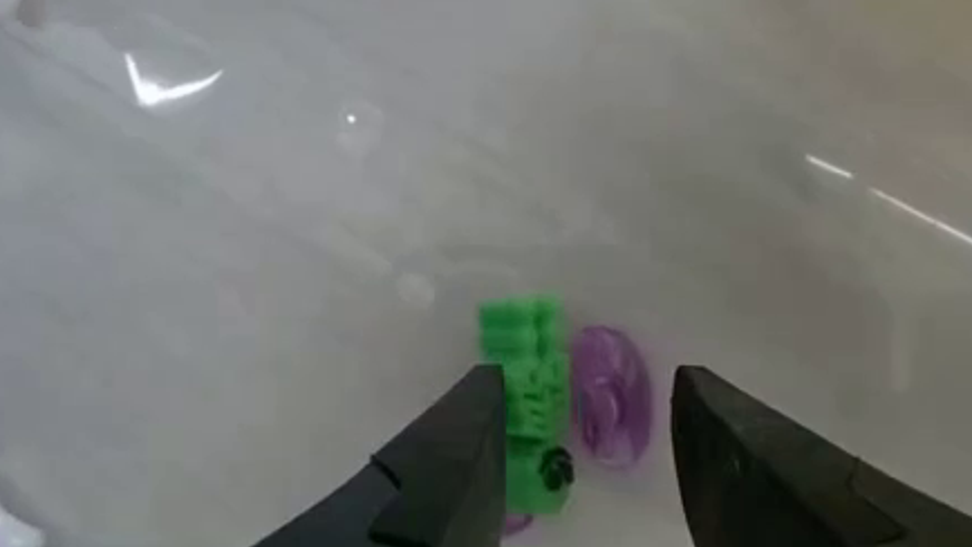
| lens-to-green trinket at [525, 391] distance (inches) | 4 |
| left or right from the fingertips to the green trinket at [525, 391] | left |
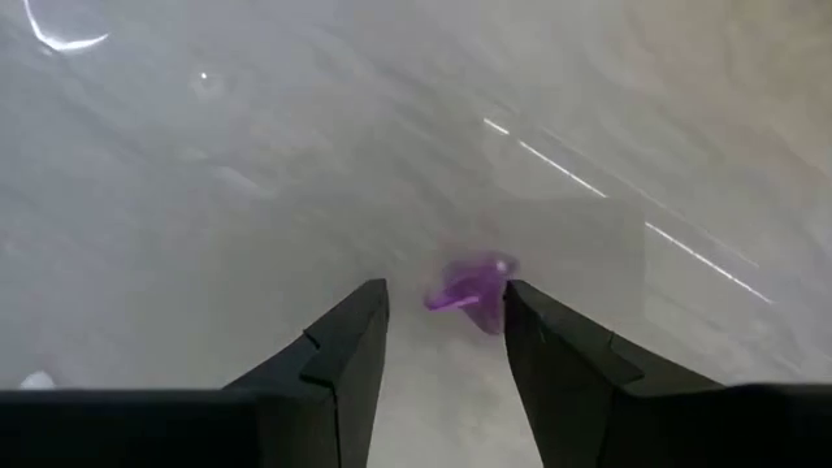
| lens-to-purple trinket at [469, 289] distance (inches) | 4 |
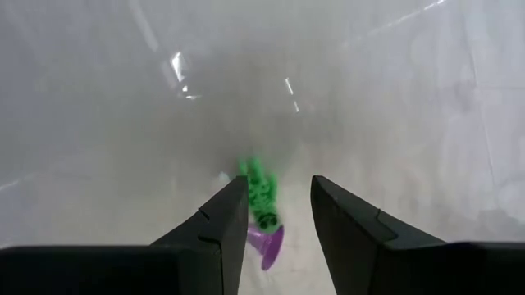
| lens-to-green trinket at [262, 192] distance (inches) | 5 |
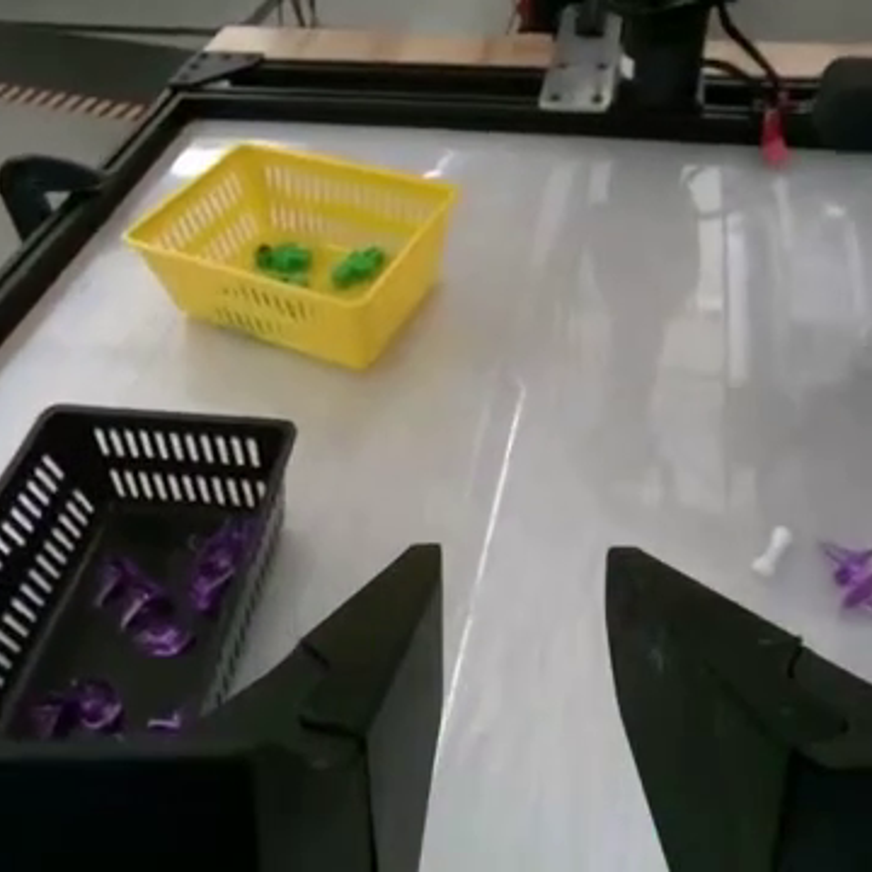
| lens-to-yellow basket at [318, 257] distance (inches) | 19 |
